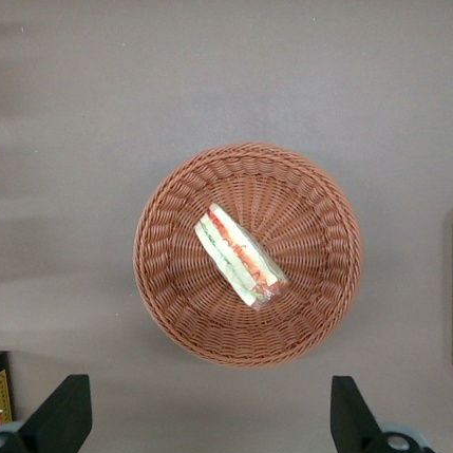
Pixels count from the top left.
Looking at the image, how far left or right of the fingertips is the reddish-brown wicker basket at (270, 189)? Answer: I need to move sideways to line up with the reddish-brown wicker basket, and the move is 0.050 m right.
How far forward until the jaws are level with the reddish-brown wicker basket? Answer: Along the tool axis, the reddish-brown wicker basket sits beyond the tool tip by 0.405 m.
From the hand camera, give the reddish-brown wicker basket's vertical offset from the gripper centerline. Answer: In the tool frame, the up-or-down offset from the tool line to the reddish-brown wicker basket is 0.068 m up.
